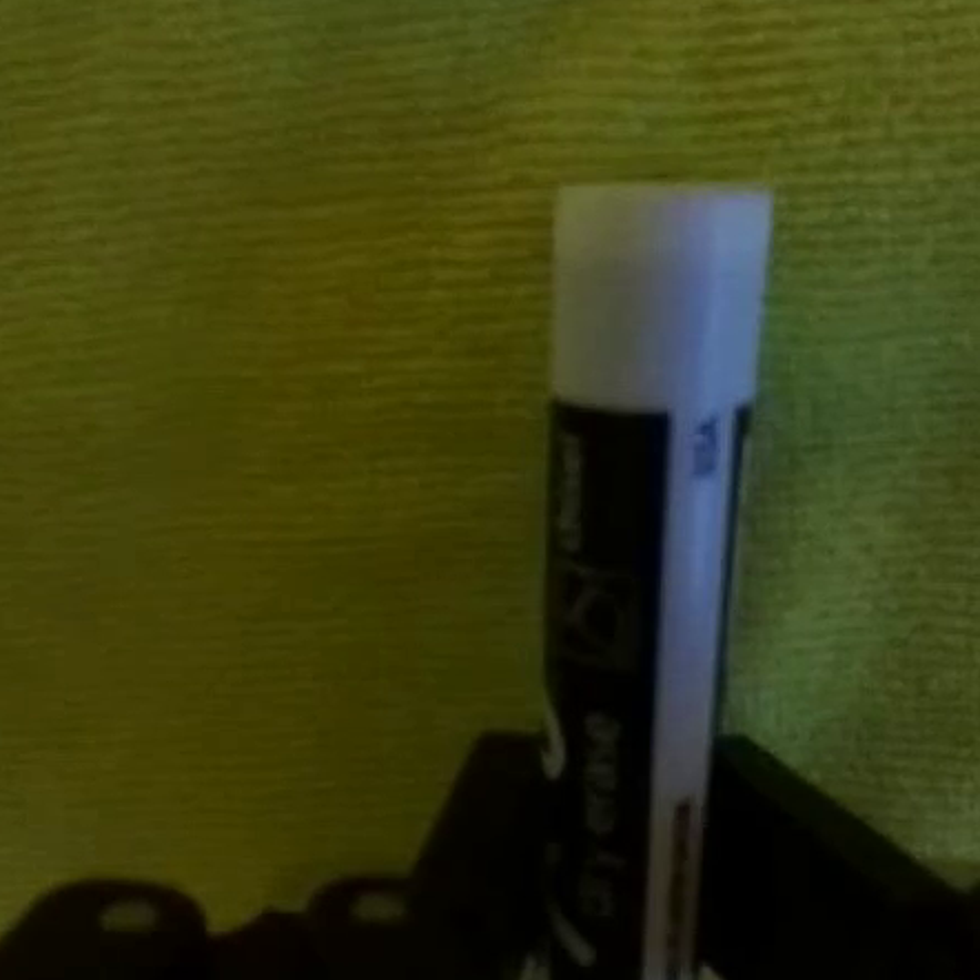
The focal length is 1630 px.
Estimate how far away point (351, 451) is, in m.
0.166
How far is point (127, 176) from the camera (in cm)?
16.1
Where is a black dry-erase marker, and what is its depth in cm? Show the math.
Position in the image: (644, 639)
Edges: (543, 655), (726, 666)
Span in the image = sqrt((726 - 543)**2 + (666 - 655)**2) = 183 px
Real span ~ 1.7 cm
Depth = focal length * real span / span in the image = 1630 * 1.7 / 183 = 15.1 cm
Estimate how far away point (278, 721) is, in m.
0.179
